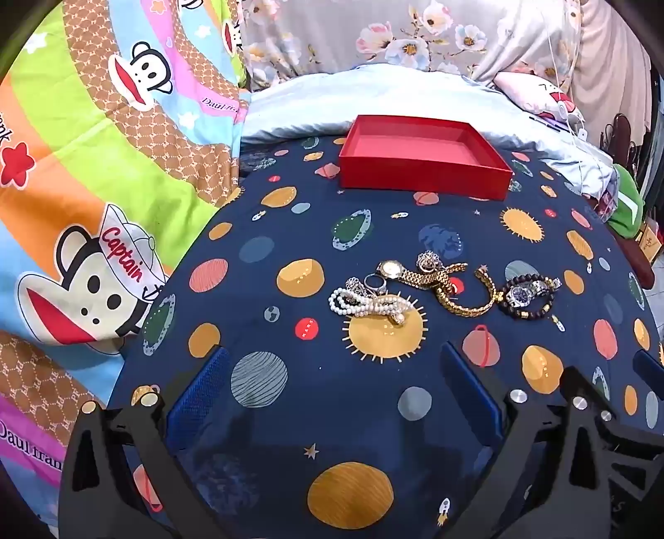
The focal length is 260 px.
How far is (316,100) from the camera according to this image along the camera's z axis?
62.4 cm

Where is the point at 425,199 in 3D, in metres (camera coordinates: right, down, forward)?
(0.122, -0.092, 0.309)

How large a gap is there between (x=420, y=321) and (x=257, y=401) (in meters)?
0.143

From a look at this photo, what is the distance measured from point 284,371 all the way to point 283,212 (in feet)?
0.680

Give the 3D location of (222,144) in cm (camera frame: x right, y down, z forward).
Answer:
(-22.6, -25.7, 44.7)

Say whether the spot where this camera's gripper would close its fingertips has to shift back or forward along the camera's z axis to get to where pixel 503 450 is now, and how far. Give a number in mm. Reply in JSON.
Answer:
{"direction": "back", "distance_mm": 88}

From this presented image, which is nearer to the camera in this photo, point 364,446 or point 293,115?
point 364,446

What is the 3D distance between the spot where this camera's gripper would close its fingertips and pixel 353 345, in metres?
0.068

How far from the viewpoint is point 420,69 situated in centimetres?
91.9

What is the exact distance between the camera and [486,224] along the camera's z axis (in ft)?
0.883

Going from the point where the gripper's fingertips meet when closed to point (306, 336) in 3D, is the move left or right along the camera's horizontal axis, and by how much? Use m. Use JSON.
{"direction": "left", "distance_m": 0.020}

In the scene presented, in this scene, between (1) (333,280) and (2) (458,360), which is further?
(1) (333,280)

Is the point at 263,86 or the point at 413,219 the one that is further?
the point at 263,86

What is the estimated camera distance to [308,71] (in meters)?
0.983

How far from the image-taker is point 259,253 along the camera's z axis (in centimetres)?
27.3

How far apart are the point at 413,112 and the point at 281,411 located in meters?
0.622

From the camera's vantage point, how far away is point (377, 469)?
12.6 cm

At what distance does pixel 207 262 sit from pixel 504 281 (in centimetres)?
32.4

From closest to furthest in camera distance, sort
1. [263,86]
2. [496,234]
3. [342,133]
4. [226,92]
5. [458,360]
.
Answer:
[458,360]
[496,234]
[342,133]
[226,92]
[263,86]

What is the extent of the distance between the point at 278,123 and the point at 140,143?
12.06 inches

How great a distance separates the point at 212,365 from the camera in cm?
9.4

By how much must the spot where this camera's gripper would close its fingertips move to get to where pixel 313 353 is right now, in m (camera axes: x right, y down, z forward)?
(-0.014, 0.030, 0.059)

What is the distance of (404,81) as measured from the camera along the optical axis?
0.847m

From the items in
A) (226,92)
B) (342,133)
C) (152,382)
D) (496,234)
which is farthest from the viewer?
(226,92)

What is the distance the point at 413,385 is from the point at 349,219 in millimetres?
199

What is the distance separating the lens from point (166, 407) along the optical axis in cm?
6.3

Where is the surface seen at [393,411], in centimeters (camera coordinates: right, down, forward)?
(4.2, 9.8, 15.2)
